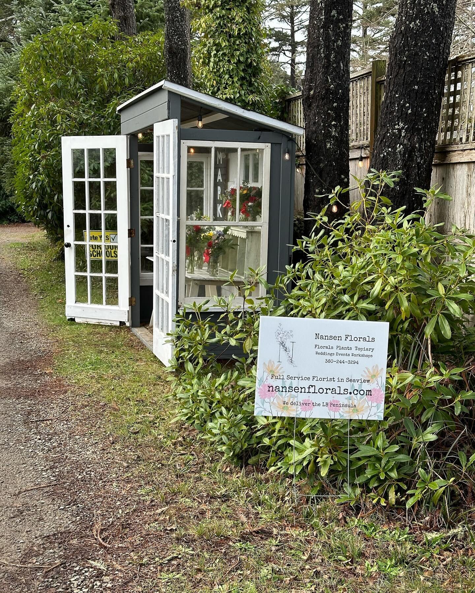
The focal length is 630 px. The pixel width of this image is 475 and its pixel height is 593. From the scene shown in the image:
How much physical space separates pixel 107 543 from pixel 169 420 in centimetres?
176

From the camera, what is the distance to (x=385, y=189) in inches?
219

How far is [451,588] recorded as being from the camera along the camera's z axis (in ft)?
9.53

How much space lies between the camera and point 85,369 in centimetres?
642

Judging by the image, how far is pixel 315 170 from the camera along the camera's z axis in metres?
6.63

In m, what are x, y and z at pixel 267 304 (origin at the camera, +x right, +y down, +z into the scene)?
(0.20, 0.05, 4.29)

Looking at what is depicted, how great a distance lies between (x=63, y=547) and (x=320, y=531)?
1341 mm

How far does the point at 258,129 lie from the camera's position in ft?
20.8

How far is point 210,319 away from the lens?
20.6ft

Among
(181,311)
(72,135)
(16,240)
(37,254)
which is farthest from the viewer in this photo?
(16,240)

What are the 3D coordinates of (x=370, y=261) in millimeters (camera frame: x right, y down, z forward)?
(818, -214, 3898)

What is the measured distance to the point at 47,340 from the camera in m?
7.67

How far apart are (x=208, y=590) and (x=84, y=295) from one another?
237 inches

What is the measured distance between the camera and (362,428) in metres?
3.71

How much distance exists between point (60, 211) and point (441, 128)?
761 cm

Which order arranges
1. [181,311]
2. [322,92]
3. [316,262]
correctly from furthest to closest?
[322,92] > [181,311] > [316,262]

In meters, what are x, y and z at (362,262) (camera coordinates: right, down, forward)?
(0.76, -0.21, 3.85)

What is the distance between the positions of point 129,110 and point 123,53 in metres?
3.85

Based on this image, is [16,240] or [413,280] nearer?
[413,280]

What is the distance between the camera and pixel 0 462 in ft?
14.2

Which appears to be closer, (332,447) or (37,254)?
(332,447)

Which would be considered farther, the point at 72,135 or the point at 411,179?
the point at 72,135

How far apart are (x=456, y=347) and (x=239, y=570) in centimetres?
194
